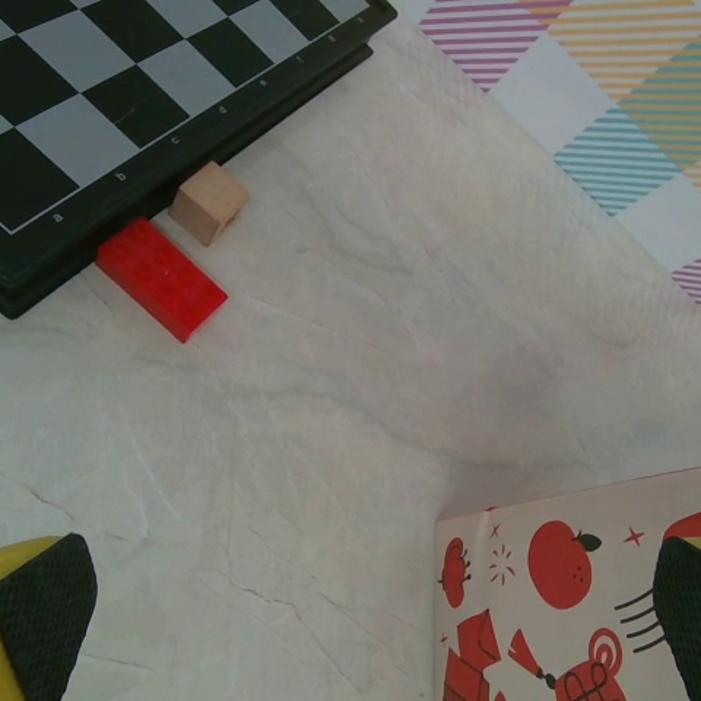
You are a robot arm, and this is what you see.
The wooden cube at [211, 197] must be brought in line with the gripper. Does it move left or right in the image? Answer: Right.
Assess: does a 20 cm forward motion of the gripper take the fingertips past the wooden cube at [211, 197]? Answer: No.
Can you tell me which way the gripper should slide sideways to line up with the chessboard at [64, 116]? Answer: Left.
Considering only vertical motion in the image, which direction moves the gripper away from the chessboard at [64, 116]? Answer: Down.
